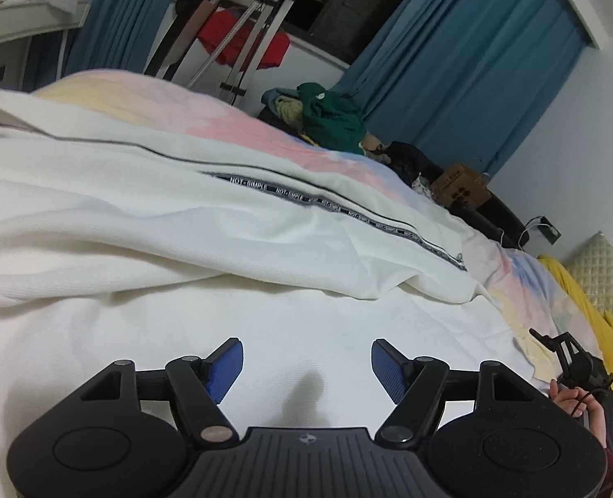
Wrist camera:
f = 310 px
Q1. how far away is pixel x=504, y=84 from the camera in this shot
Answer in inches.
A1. 60.0 in or so.

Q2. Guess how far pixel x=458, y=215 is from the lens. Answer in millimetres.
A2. Depth: 1313 mm.

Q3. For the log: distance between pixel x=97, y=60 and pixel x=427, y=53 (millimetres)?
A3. It's about 1843 mm.

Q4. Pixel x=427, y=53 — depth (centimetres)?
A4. Close to 142.5 cm.

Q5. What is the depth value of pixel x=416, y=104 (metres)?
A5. Depth: 1.640 m.

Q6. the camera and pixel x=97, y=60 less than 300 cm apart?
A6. Yes

